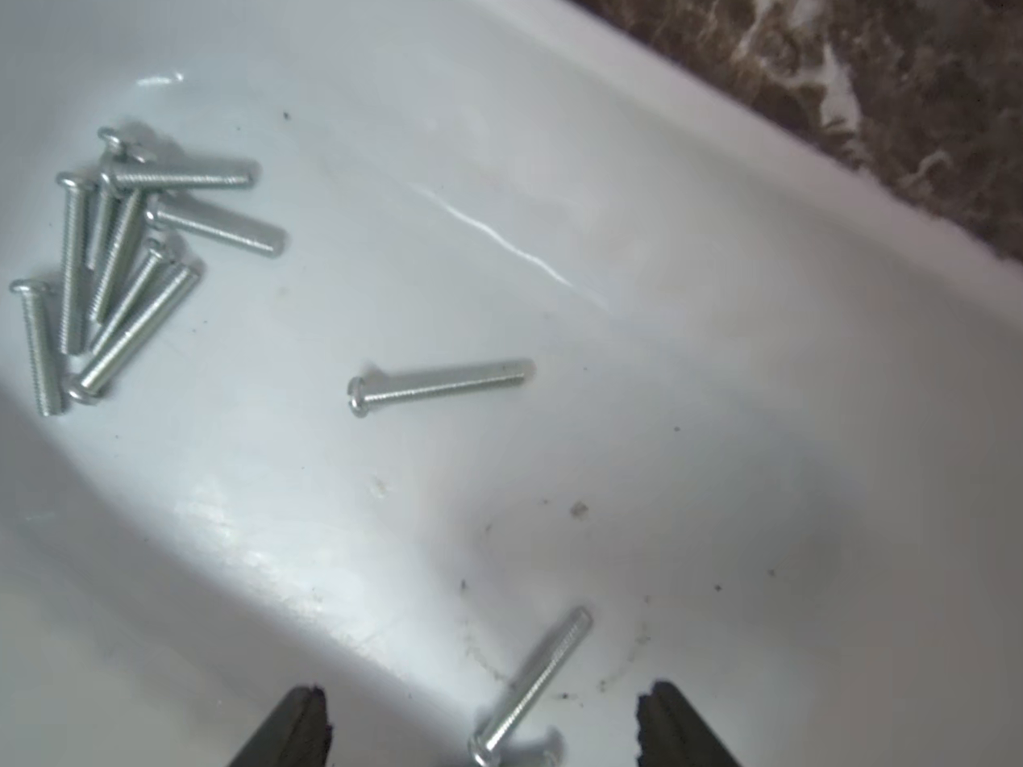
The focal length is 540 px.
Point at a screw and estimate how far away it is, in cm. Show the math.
Pixel: (552, 655)
Opposite edges: (476, 762), (581, 607)
Apparent size = √((581 − 476)² + (762 − 607)²) = 187 px
Actual size ≈ 4.6 cm
Distance from the camera = focal length × actual size ÷ apparent size = 540 × 4.6 ÷ 187 = 13.3 cm
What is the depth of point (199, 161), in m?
0.142
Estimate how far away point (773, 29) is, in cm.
13.2
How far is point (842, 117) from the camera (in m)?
0.131
